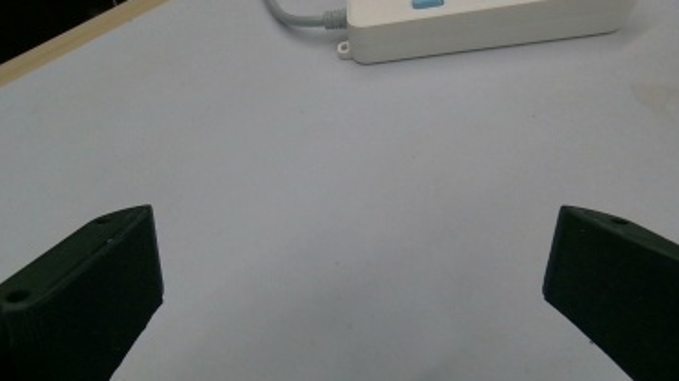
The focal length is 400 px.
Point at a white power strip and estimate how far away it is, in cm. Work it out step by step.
Pixel: (402, 28)
Opposite edges: (349, 30), (616, 30)
Apparent size = 616 − 349 = 267 px
Actual size ≈ 15.8 cm
Distance = focal length × actual size / apparent size = 400 × 15.8 / 267 = 23.7 cm
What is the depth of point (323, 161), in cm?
22.3
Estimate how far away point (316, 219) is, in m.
0.202
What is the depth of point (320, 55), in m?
0.280
